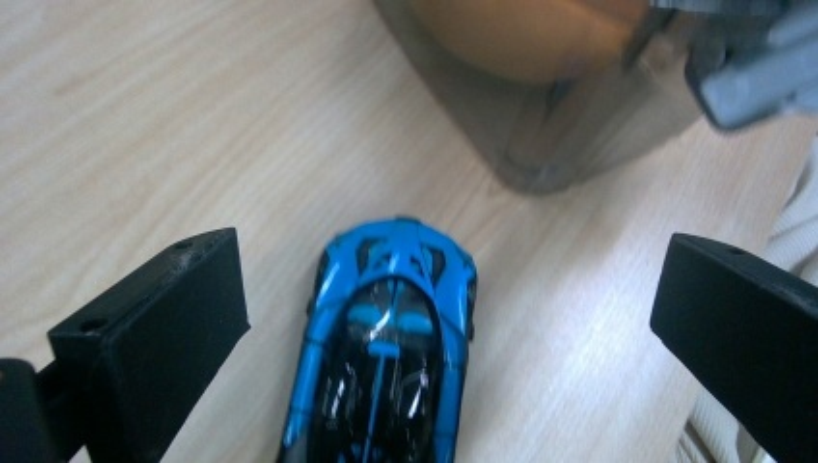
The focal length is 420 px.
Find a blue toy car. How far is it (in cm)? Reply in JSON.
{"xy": [390, 328], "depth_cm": 16.3}
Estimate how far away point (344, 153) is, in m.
0.223
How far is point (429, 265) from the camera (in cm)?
17.7
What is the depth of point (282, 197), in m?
0.212
